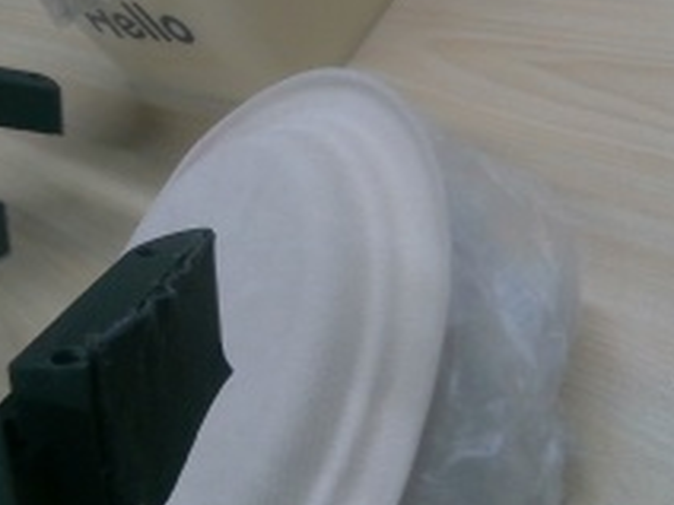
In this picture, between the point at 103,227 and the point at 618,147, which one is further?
the point at 103,227

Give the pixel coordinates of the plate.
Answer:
(319, 312)

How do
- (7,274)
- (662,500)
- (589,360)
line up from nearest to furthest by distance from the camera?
1. (662,500)
2. (589,360)
3. (7,274)

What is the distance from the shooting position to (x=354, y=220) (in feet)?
0.51

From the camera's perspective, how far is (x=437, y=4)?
0.971 feet

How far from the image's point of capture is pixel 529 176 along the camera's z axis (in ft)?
0.74

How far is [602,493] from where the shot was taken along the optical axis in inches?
6.58

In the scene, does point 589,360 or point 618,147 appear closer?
point 589,360

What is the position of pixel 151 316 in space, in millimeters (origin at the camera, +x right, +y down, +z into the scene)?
(-20, 7, 79)

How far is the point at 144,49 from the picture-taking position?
0.31 meters

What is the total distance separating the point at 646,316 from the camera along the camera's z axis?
0.18 metres

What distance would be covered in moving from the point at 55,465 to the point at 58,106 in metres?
0.24

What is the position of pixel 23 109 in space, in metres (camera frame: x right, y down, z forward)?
(-0.122, -0.057, 0.280)

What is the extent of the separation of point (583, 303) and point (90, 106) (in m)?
0.28

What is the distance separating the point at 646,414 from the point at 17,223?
0.28m

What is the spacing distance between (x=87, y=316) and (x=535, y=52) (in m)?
0.22

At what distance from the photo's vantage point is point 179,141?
0.32 m

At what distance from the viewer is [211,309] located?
9.7 centimetres
